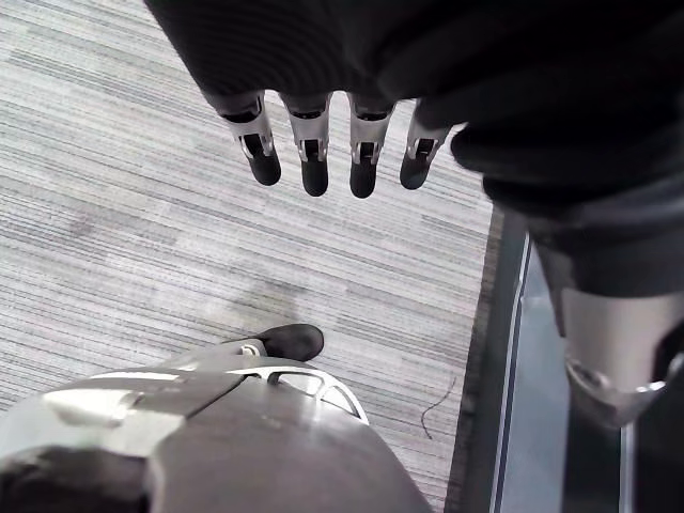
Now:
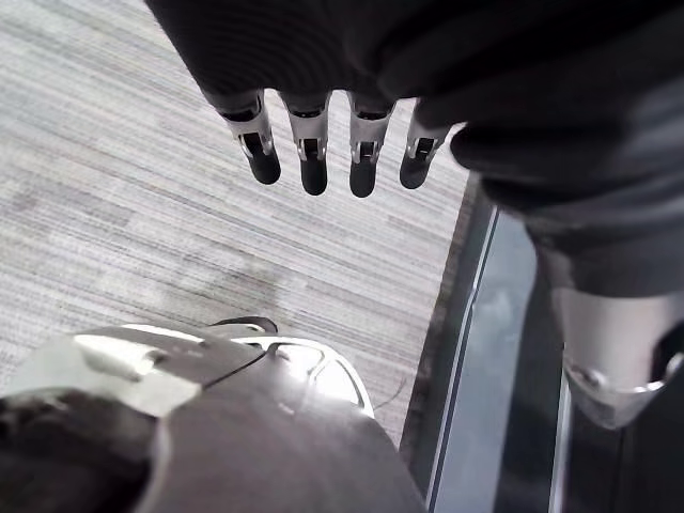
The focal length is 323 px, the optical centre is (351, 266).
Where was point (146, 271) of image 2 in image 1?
[196, 286]
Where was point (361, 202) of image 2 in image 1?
[393, 203]
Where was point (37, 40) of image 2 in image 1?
[80, 77]
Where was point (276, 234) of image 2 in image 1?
[313, 242]
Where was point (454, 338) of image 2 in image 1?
[504, 335]
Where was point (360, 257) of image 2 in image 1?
[397, 258]
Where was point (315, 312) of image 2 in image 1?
[358, 316]
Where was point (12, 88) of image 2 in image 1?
[61, 124]
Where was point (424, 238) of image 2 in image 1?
[461, 235]
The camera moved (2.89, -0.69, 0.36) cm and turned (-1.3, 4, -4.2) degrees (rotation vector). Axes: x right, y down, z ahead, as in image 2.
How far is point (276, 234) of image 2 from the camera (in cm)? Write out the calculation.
Same point in image 1: (313, 242)
Lens distortion: small
Without the rotation = (313, 242) rotated by (1.3, -4, 4.2) degrees = (292, 231)
Shift in x = 292 - 276 = 16 px
Pixels from centre = 292 - 351 = -59 px
Depth = (focal length * move right - pixels from centre * move ahead) / shift = (323 * 2.89 - (-59) * 0.36) / 16 = (933.47 - (-21.24)) / 16 = 954.71 / 16 = 59.7 cm
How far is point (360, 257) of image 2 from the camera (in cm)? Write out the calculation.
Same point in image 1: (397, 258)
Lens distortion: small
Without the rotation = (397, 258) rotated by (1.3, -4, 4.2) degrees = (375, 253)
Shift in x = 375 - 360 = 15 px
Pixels from centre = 375 - 351 = 24 px
Depth = (focal length * move right - pixels from centre * move ahead) / shift = (323 * 2.89 - 24 * 0.36) / 15 = (933.47 - 8.64) / 15 = 924.83 / 15 = 61.7 cm
